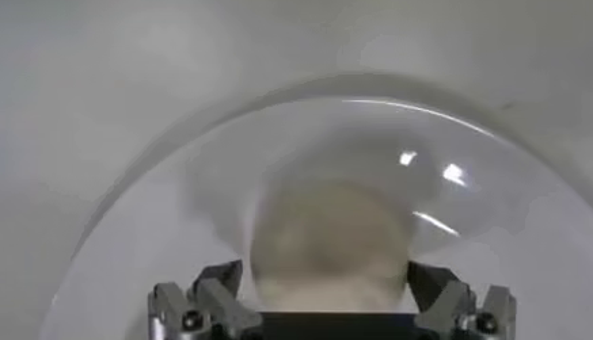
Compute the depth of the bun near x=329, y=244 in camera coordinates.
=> 24.0 centimetres.
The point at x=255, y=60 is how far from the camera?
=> 26.3 centimetres.
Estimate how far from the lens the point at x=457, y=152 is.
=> 23.5 centimetres.
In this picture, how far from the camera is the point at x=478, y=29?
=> 26.1 centimetres.
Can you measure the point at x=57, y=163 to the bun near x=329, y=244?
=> 16.4 centimetres.
